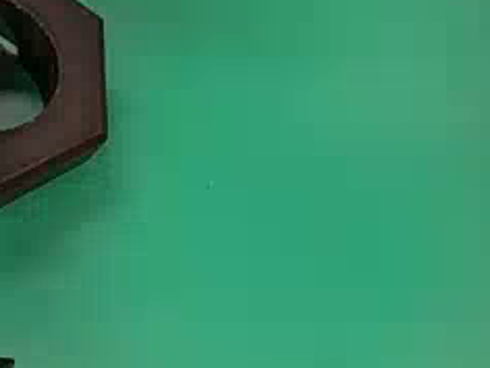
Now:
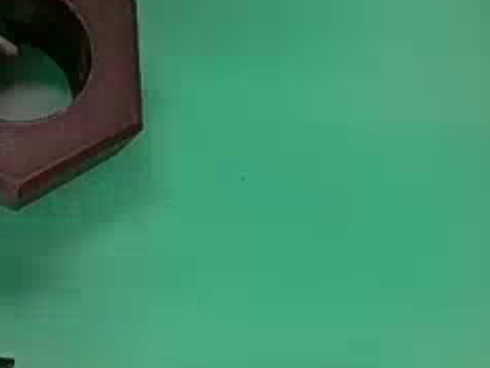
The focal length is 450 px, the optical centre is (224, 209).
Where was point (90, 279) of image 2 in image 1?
[57, 281]
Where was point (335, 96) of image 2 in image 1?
[300, 108]
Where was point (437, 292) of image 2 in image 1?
[398, 296]
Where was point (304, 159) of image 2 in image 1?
[269, 167]
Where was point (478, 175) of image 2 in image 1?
[439, 185]
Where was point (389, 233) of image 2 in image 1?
[351, 240]
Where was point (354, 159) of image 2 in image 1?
[317, 168]
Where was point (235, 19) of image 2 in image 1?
[203, 34]
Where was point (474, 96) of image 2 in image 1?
[435, 109]
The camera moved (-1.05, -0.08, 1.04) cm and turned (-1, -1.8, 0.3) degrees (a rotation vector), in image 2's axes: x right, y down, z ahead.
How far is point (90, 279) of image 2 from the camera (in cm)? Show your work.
In image 1: (57, 281)
Lens distortion: small
Without the rotation = (57, 281) rotated by (1, 1.8, -0.3) degrees = (74, 273)
Disparity in x = 74 - 90 = -16 px
Pixels from centre = 74 - 224 = -150 px
Depth = (focal length · move right - pixels from centre · move ahead) / disparity = (450 · (-1.05) - (-150) · 1.04) / (-16) = (-472.5 - (-156)) / (-16) = -316.5 / (-16) = 19.8 cm
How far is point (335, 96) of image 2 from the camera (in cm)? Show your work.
In image 1: (300, 108)
Lens distortion: small
Without the rotation = (300, 108) rotated by (1, 1.8, -0.3) degrees = (314, 99)
Disparity in x = 314 - 335 = -21 px
Pixels from centre = 314 - 224 = 90 px
Depth = (focal length · move right - pixels from centre · move ahead) / disparity = (450 · (-1.05) - 90 · 1.04) / (-21) = (-472.5 - 93.6) / (-21) = -566.1 / (-21) = 27.0 cm
